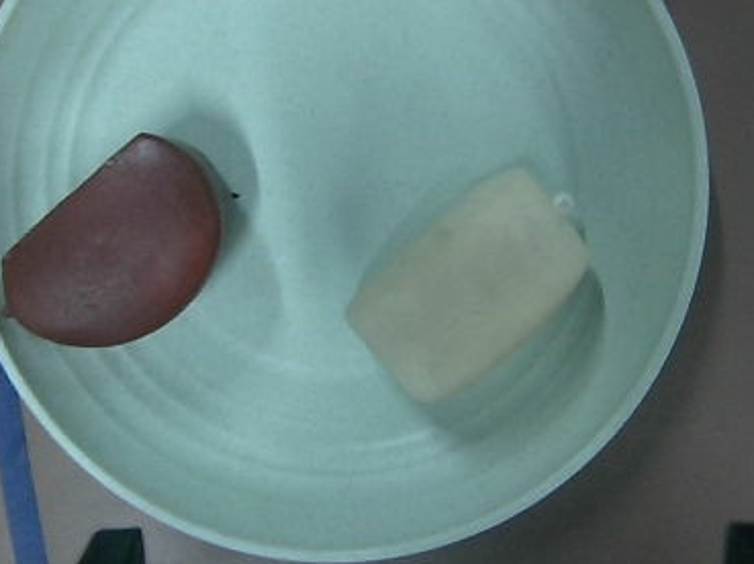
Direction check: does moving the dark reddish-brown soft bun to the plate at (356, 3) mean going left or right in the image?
Right
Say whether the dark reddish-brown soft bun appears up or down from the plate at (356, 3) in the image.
Down
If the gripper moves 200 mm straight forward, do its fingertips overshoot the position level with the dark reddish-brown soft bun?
Yes
